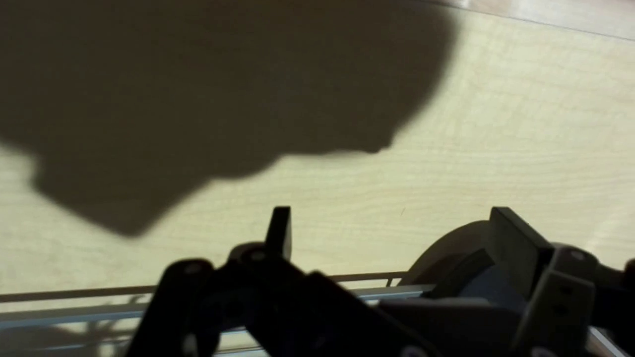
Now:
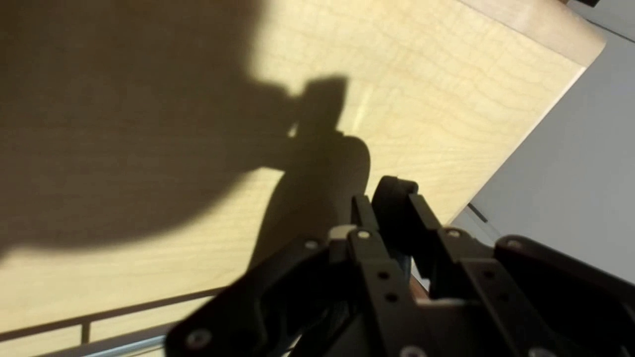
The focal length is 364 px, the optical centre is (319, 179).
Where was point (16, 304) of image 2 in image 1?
[367, 256]
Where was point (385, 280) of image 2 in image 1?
on the gripper
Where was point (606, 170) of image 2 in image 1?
out of view
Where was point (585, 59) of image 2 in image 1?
out of view
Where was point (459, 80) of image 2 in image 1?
out of view
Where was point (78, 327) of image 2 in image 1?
[385, 281]
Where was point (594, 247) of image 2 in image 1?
out of view
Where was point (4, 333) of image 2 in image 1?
[354, 276]
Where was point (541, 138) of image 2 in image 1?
out of view
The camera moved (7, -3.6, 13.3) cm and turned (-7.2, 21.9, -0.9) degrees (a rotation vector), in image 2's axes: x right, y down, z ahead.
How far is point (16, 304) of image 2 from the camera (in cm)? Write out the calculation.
Match in image 1: (367, 256)
Lens distortion: small
Without the rotation = (367, 256) rotated by (7.2, -21.9, 0.9) degrees = (225, 210)
Disparity in x = 225 - 16 = 209 px
Pixels from centre = 225 - 319 = -94 px
Depth = (focal length × move right - pixels from centre × move ahead) / disparity = (364 × 7 - (-94) × 13.3) / 209 = (2548 - (-1250.2)) / 209 = 3798.2 / 209 = 18.2 cm
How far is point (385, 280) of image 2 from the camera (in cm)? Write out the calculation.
Match in image 1: it moves with the camera, so can't triangulate
Estimated depth ≈ 9.6 cm
